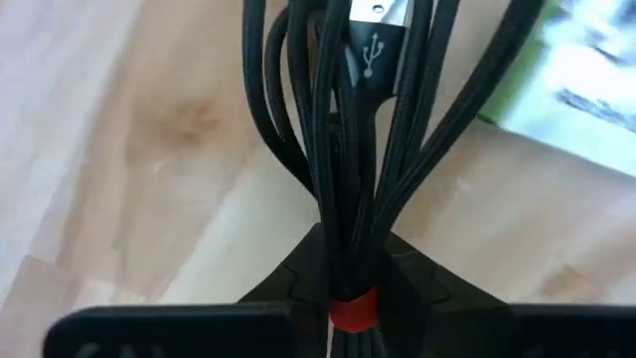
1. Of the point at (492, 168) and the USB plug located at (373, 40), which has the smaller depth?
the USB plug located at (373, 40)
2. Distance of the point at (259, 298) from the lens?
0.059 m
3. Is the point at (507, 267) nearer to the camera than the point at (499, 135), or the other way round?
the point at (499, 135)
